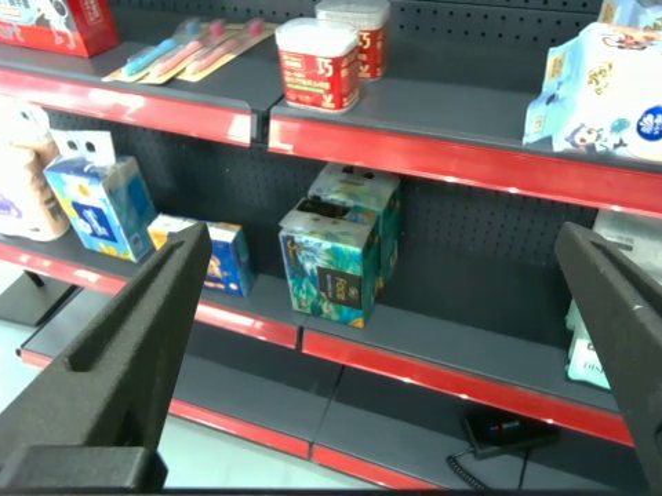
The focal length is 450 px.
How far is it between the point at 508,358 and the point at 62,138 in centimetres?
82.3

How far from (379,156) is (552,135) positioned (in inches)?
6.74

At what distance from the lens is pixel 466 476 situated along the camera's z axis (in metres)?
0.885

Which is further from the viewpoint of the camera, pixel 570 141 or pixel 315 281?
pixel 315 281

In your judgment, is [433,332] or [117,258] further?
[117,258]

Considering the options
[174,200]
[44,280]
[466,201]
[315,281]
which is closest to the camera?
[315,281]

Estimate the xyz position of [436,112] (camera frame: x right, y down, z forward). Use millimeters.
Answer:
(116, -148, 491)

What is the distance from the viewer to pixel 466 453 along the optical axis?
0.921 meters

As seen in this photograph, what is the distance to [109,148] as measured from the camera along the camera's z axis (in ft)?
2.494

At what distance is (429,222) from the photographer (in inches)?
34.38

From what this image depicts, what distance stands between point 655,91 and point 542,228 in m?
0.458

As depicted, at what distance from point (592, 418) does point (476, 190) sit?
0.403m

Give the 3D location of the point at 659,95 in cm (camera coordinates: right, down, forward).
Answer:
(27.5, -12.7, 36.6)

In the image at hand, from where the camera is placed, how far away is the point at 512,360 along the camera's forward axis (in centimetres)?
69.7

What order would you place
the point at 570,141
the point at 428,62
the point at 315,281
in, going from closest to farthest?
the point at 570,141
the point at 428,62
the point at 315,281

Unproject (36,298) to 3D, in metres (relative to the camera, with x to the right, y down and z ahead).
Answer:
(-0.809, 0.139, 1.288)

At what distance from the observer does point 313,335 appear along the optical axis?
2.431 ft

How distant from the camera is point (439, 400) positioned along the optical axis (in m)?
1.007

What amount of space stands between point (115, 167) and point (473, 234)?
0.644 metres

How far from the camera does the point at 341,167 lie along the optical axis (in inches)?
30.46

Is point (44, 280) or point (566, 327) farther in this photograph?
point (44, 280)

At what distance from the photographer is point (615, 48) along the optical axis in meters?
0.368

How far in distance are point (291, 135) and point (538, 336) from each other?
520mm
